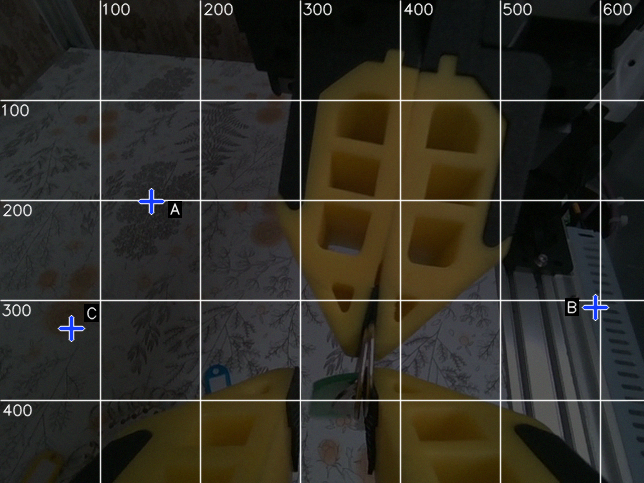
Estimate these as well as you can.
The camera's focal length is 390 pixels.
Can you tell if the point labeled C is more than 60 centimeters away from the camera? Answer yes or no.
No
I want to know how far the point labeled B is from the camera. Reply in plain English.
The point labeled B sits about 39.8 centimeters away.
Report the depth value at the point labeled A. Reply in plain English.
Depth: 48.0 centimeters.
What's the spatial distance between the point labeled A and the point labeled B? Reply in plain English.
I get 51.1 centimeters.
